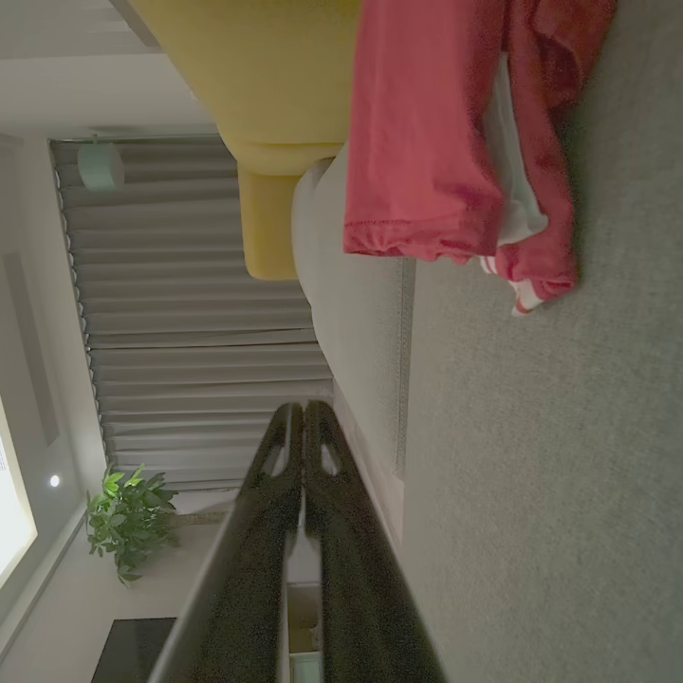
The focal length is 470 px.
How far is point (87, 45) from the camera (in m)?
1.500
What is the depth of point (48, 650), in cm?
276.7
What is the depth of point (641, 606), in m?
0.144
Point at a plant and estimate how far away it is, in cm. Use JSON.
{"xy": [128, 518], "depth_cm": 336.1}
